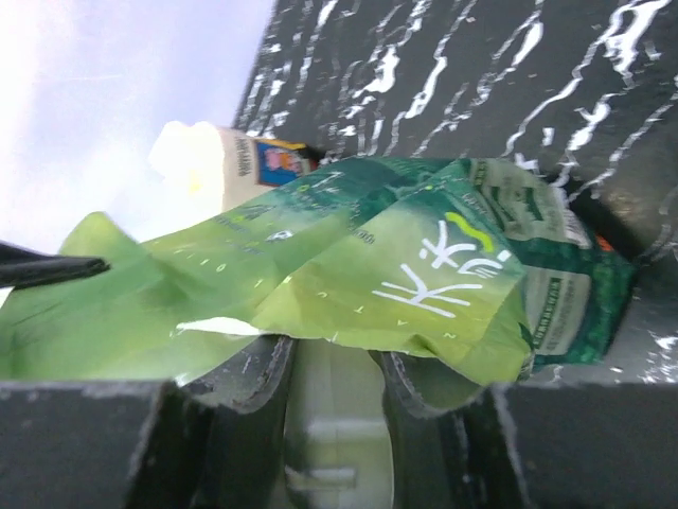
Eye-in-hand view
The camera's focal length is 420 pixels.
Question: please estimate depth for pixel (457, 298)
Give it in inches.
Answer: 5.1 in

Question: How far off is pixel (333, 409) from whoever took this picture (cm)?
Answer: 10.2 cm

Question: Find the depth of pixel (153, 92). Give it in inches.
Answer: 21.8 in

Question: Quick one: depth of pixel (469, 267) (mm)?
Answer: 139 mm

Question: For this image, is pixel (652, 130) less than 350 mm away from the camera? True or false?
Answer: true

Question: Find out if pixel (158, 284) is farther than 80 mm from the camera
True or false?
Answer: true

